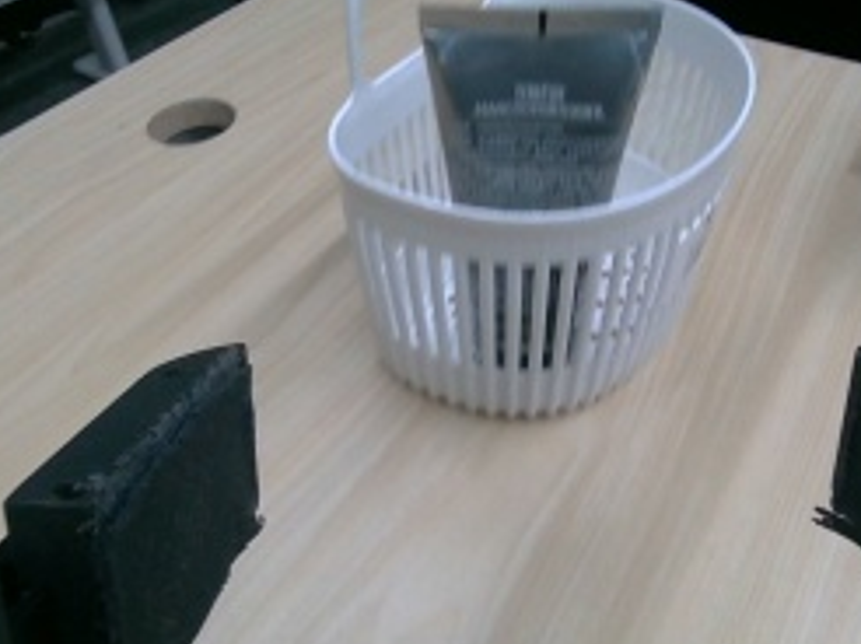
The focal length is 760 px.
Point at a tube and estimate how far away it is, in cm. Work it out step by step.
Position in the image: (533, 110)
Edge pixels: (435, 106), (635, 106)
Size in the image = 635 − 435 = 200 px
Real size ≈ 5.9 cm
Distance = focal length × real size / size in the image = 760 × 5.9 / 200 = 22.4 cm
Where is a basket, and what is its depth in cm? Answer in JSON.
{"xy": [533, 274], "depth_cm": 22.4}
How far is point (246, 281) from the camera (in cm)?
33.9
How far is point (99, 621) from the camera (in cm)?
6.6
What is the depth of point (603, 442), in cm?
27.8
